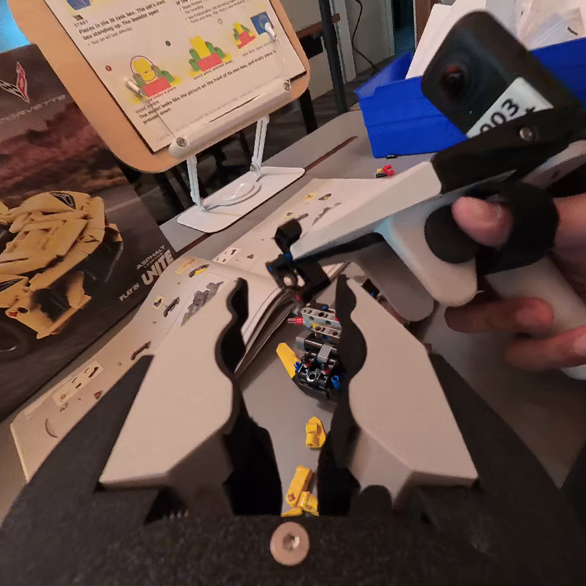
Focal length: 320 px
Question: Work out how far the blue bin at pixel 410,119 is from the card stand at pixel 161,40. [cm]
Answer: 35.1 centimeters

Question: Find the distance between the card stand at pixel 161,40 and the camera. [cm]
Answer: 44.9 centimeters

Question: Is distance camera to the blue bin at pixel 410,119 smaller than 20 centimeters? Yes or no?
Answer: No

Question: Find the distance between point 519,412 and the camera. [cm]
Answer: 18.4 centimeters

